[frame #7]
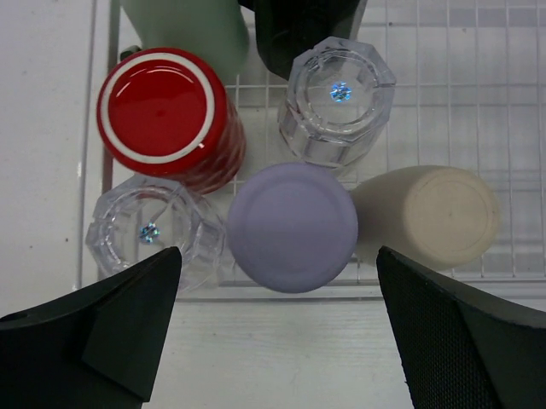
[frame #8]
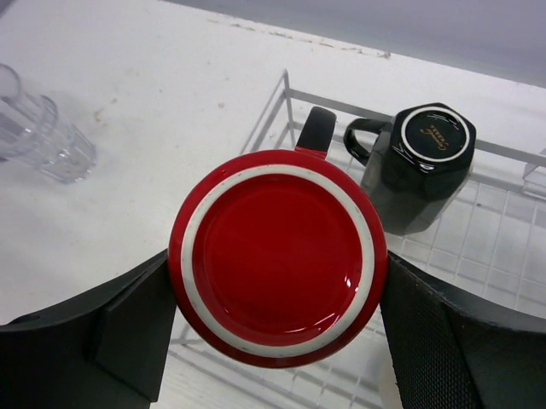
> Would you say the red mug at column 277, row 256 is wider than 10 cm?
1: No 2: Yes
1: No
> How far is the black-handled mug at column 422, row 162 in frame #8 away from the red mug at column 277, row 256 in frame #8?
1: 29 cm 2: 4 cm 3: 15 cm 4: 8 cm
3: 15 cm
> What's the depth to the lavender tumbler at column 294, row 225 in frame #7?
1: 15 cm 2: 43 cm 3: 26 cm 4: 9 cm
1: 15 cm
